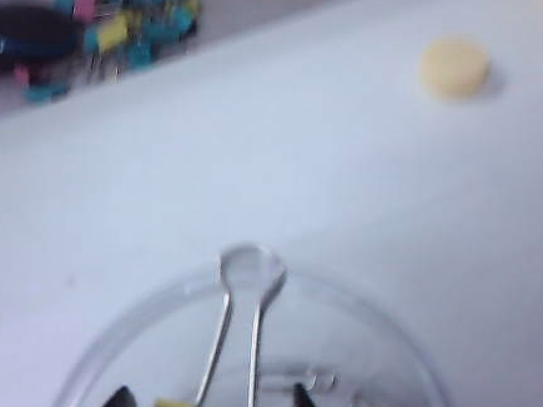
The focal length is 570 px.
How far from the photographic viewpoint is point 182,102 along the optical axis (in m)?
0.30

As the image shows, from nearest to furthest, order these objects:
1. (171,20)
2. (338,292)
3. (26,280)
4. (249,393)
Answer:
(249,393), (338,292), (26,280), (171,20)

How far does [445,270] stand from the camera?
8.84 inches

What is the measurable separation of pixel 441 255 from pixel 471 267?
0.01 m

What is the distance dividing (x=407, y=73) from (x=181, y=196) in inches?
5.31

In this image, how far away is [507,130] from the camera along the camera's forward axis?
264 millimetres

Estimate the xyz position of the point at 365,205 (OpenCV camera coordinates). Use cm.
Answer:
(4.1, 0.1, 24.8)

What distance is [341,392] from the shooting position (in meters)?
0.20

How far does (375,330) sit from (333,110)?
0.12m

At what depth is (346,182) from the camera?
0.26m

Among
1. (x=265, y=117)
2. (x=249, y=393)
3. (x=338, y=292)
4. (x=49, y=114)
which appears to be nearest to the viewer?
(x=249, y=393)

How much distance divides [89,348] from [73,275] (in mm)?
36

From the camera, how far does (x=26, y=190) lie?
0.909ft

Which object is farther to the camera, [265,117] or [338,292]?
[265,117]

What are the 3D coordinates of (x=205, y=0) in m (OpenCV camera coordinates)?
(-0.054, -0.165, 0.455)

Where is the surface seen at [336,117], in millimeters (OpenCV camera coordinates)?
(33, -43, 282)

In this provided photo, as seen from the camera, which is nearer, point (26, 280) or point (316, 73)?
point (26, 280)

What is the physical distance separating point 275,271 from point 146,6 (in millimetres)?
288

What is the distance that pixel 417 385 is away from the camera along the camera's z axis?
0.20 meters

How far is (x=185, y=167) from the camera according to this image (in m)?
0.27

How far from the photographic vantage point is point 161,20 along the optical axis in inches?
16.72

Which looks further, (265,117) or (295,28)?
(295,28)

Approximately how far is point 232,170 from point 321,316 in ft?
0.28
